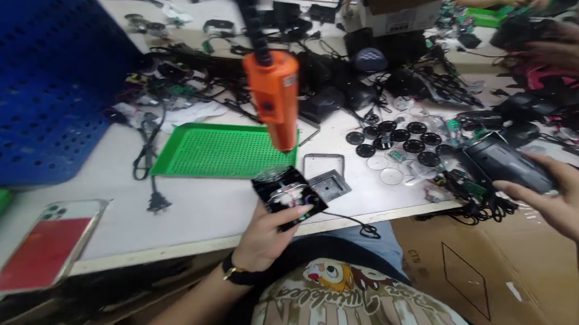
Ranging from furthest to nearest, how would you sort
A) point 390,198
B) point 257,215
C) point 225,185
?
point 225,185
point 390,198
point 257,215

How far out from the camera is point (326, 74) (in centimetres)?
42.4

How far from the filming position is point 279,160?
1.296 feet

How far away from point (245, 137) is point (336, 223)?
306mm

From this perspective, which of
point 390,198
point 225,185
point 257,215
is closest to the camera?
point 257,215

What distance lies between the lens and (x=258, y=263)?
0.257 metres

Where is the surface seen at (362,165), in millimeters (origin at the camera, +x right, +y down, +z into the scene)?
(158, 10, 368)

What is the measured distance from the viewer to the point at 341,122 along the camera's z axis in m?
0.427

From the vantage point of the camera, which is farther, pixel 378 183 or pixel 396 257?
pixel 396 257

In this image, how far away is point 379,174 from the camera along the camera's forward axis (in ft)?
1.144

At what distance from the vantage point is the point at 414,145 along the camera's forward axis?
1.124ft

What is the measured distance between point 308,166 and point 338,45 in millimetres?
635

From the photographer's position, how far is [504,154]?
177 mm

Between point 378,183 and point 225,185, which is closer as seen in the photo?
point 378,183

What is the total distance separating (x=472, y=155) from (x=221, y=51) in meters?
0.708

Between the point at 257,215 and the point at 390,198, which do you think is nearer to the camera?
the point at 257,215

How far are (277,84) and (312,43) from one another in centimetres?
66.1

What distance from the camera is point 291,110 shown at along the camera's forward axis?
0.165m

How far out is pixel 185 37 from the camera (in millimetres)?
608

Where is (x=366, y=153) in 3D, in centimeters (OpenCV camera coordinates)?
(17.7, -2.7, 38.3)

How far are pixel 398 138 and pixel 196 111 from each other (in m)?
0.483

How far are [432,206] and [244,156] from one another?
1.359 feet

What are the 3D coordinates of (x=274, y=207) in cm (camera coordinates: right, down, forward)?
(-1.8, 8.3, 27.1)
